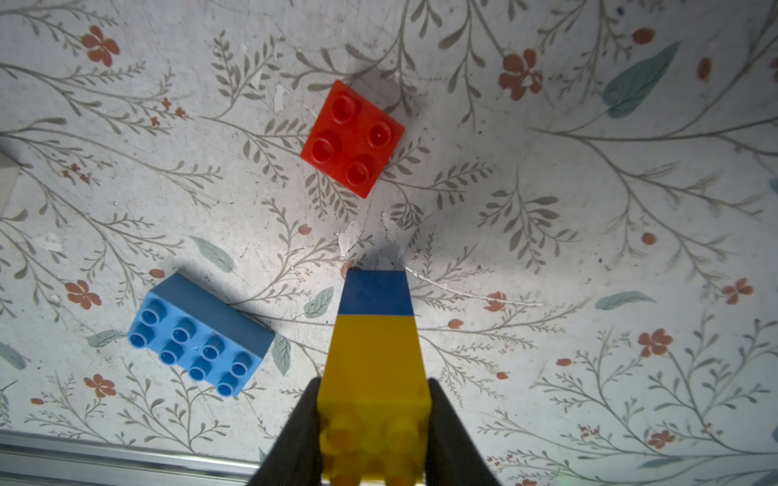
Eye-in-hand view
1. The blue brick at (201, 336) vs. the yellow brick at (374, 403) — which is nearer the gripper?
the yellow brick
